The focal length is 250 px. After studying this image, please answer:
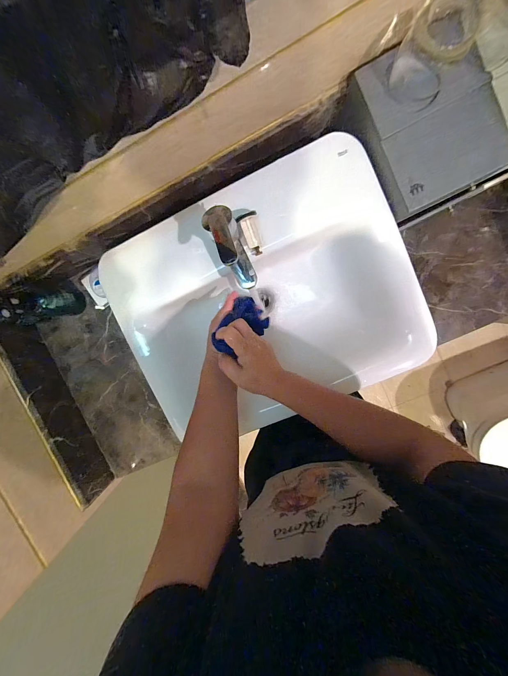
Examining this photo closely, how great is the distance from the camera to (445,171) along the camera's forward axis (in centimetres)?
39.3

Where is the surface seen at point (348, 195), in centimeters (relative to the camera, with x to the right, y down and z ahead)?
(16.8, -25.4, 44.6)

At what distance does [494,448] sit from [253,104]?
1.407 m

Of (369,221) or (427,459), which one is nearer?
(427,459)

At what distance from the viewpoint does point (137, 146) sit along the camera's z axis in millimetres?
353

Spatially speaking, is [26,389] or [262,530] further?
[26,389]

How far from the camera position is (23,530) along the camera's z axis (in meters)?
0.459

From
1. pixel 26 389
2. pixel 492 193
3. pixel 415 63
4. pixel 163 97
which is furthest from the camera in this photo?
pixel 26 389

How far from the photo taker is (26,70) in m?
0.173

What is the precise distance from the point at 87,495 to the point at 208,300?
0.522m

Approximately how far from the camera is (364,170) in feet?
1.400

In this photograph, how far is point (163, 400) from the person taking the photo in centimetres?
51.8

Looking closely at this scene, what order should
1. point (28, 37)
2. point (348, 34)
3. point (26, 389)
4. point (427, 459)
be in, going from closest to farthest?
point (28, 37) < point (427, 459) < point (348, 34) < point (26, 389)

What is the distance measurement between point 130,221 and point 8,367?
1.313 feet

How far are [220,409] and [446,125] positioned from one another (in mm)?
560

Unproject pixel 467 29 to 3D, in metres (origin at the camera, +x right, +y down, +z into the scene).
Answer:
(0.270, -0.391, 0.318)

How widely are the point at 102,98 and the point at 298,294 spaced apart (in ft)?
1.436

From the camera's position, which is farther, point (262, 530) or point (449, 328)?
point (449, 328)

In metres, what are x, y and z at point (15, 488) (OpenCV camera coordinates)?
(-0.444, 0.281, 0.469)

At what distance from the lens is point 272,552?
0.224m

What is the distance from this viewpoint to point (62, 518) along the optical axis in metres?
0.516

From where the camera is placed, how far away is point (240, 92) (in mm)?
344

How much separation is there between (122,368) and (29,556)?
1.204 feet
